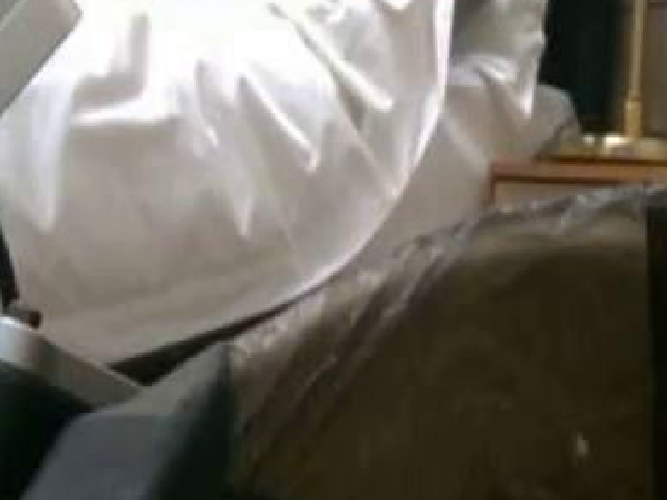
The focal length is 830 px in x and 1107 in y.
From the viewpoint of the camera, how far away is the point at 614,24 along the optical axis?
47.58 inches

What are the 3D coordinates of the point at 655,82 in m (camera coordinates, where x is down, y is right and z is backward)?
(-0.183, 0.472, -1.203)

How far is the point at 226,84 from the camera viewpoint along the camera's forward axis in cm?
71.1

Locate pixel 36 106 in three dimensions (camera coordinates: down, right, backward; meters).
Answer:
(-0.074, -0.208, -0.611)

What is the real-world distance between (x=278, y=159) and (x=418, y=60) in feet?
0.541

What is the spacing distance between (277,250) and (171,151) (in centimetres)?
12.1

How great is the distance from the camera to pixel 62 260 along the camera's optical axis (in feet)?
2.070

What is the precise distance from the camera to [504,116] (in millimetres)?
1046

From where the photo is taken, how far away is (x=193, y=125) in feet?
2.266

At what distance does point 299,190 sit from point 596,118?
645 millimetres

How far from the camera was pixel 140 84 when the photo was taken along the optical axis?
0.664m

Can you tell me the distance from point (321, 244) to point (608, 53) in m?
0.645

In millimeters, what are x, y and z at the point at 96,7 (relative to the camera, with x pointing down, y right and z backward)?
(-135, -178, -659)

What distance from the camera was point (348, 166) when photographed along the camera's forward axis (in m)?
0.778

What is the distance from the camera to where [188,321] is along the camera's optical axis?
28.41 inches

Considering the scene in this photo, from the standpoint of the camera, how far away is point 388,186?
0.801m

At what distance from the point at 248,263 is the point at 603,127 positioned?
0.696 metres
